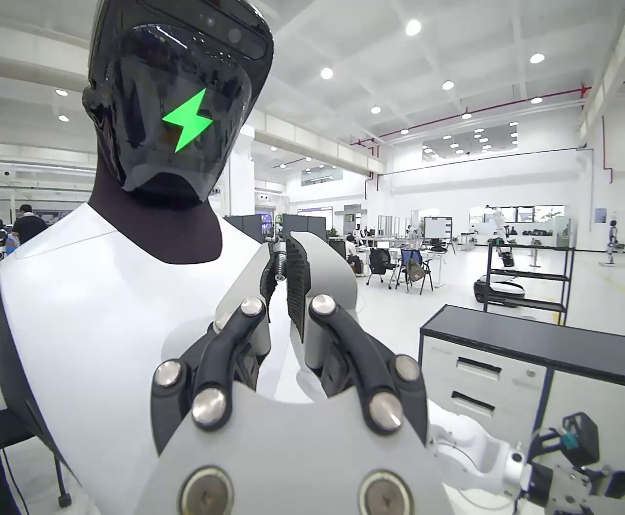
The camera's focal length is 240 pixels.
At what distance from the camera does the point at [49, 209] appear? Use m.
4.71 meters
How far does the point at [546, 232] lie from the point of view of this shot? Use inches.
187 inches
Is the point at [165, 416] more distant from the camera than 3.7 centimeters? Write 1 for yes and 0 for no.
1
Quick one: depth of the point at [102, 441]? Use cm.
17 centimeters
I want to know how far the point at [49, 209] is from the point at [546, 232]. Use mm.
10737 millimeters
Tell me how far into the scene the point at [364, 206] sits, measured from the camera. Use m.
7.20 meters
